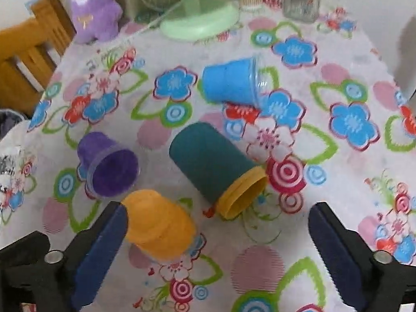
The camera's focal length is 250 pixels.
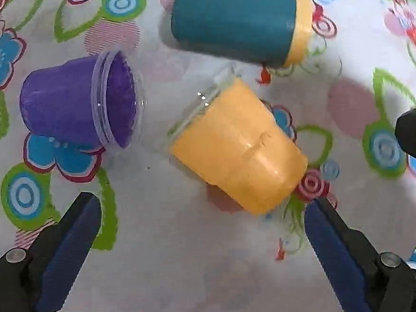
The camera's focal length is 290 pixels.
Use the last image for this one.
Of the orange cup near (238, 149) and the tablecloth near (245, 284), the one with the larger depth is the tablecloth.
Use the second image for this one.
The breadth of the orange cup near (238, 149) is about 5.6 centimeters.
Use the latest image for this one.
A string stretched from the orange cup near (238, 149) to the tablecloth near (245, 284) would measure 10.8 centimeters.
